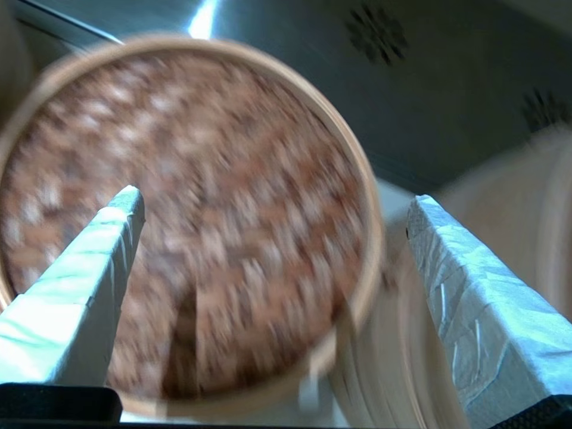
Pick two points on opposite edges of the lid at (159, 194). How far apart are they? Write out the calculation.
Physical size ~ 23.6 cm
Endpoints: (56, 93), (312, 346)
Size in the image = sqrt((312 - 56)**2 + (346 - 93)**2) = 360 px
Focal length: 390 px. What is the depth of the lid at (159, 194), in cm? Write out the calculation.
Depth = focal length * physical size / size in the image = 390 * 23.6 / 360 = 25.6 cm
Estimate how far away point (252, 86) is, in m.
0.29
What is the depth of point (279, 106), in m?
0.29
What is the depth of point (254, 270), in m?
0.25
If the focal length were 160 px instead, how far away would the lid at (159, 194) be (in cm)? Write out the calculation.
Depth = focal length * physical size / size in the image = 160 * 23.6 / 360 = 10.5 cm
